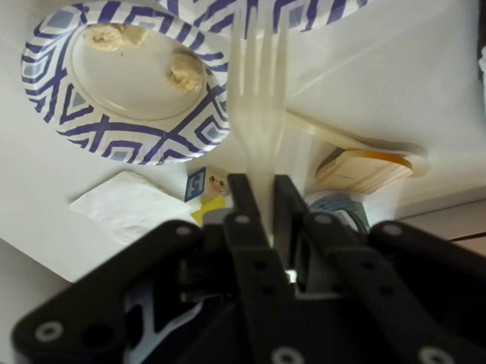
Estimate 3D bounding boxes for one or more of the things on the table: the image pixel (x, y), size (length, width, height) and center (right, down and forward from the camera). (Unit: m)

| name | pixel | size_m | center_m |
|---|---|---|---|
| patterned paper plate | [55, 91] | [0.143, 0.137, 0.036] | [-0.079, -0.071, 0.284] |

